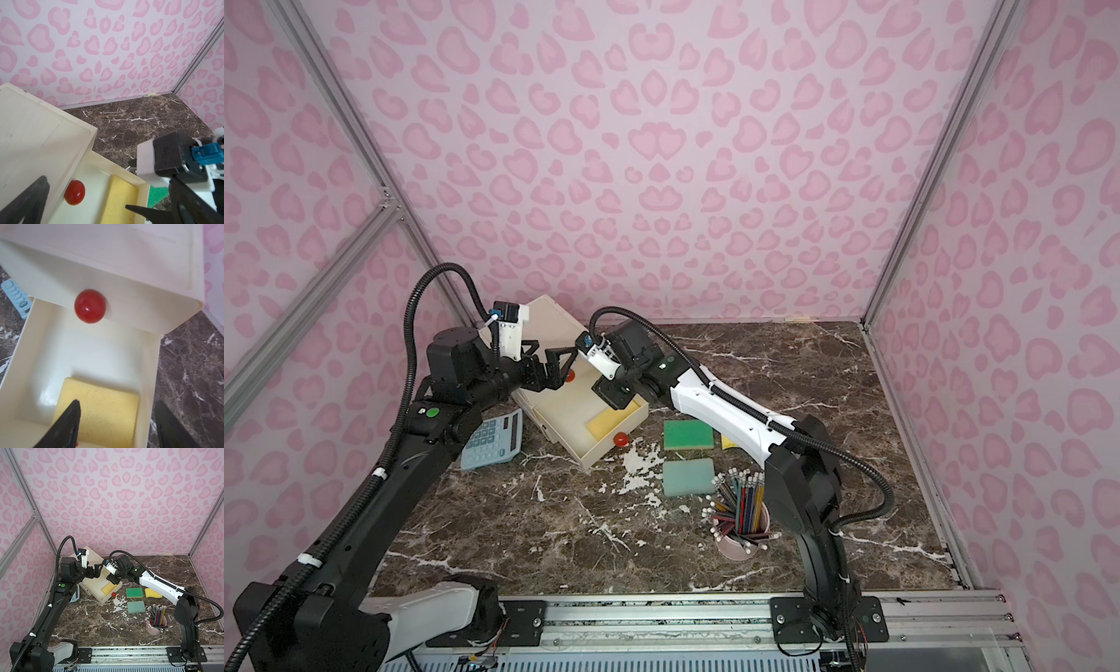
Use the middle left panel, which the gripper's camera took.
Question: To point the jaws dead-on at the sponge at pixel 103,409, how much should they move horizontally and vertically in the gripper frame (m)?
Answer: 0.020 to the left, 0.093 down

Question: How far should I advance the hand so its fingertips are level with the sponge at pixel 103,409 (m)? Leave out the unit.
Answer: 0.063

